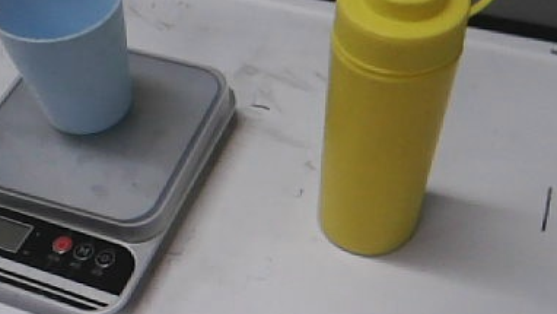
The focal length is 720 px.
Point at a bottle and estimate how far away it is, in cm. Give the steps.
Position in the image: (381, 119)
Edge pixels: (331, 36), (452, 86)
Apparent size = sqrt((452 - 331)**2 + (86 - 36)**2) = 131 px
Actual size ~ 6.4 cm
Distance = focal length * actual size / apparent size = 720 * 6.4 / 131 = 35.2 cm
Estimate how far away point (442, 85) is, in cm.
34.2
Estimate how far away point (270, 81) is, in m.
0.543
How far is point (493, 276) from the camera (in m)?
0.437
